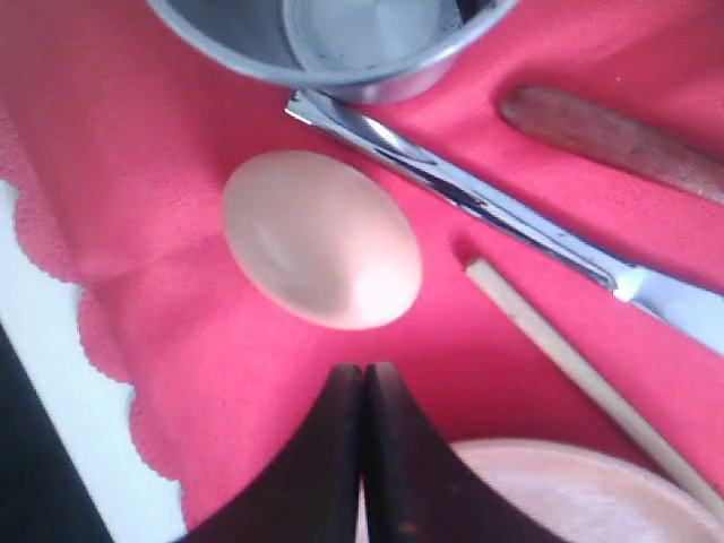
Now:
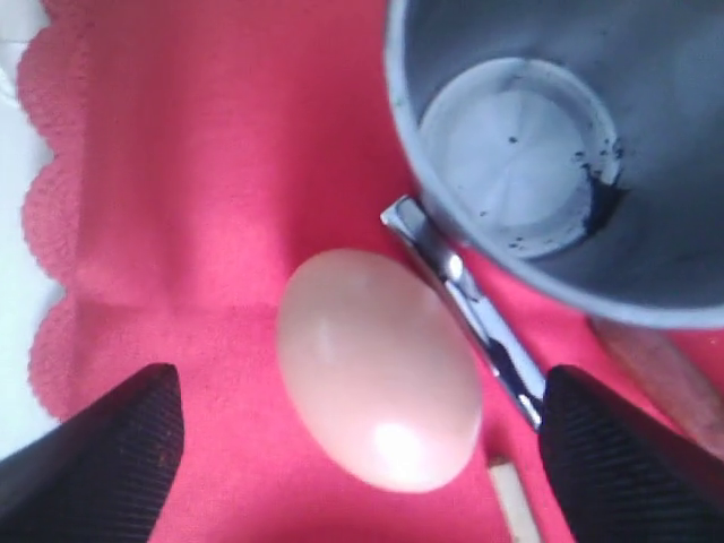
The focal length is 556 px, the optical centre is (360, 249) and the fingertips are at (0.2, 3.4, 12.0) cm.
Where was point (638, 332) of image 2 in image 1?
[540, 97]
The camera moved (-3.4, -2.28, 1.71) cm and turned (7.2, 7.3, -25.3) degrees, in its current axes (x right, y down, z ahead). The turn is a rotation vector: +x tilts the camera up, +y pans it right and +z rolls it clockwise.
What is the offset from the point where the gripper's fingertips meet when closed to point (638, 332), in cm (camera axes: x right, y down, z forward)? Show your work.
Same point in image 1: (540, 97)
Lens distortion: small
With the camera's turn undone = (540, 97) rotated by (-7.2, -7.3, 25.3) degrees = (494, 243)
Shift in x = 494 − 638 = -144 px
Pixels from centre = 494 − 360 = 134 px
Depth = (focal length × move right − pixels from centre × move ahead) / shift = (556 × (-3.4) − 134 × 1.71) / (-144) = (-1890.4 − 229.14) / (-144) = -2119.54 / (-144) = 14.7 cm
Right of the camera = (x − centre x) × depth / focal length = (638 − 360) × 14.7 / 556 = 7.3 cm
Down from the camera = (y − centre y) × depth / focal length = (332 − 249) × 14.7 / 556 = 2.2 cm
Offset = (right, down, depth) − fingertips = (7.3, 2.2, 14.7) − (0.2, 3.4, 12.0) = (7.1, -1.2, 2.7) cm
Between the fingers? no
